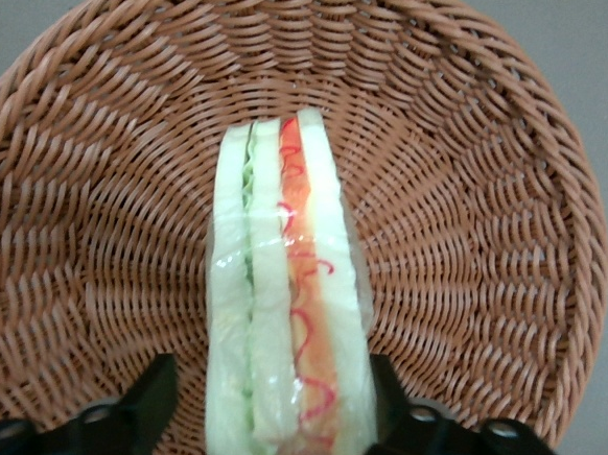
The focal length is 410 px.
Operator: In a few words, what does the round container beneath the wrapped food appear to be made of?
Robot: Woven wicker or rattan
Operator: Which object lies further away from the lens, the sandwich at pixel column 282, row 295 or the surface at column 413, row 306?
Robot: the surface at column 413, row 306
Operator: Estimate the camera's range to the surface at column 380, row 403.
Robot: 12.3 cm
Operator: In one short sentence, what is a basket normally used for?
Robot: A basket is normally used for holding or carrying items.
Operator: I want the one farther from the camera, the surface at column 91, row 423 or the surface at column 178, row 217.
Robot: the surface at column 178, row 217
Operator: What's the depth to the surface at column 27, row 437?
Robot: 10.0 cm
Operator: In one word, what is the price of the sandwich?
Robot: Unknown
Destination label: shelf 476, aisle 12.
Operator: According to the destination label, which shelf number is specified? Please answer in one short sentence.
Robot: The label specifies shelf 476.
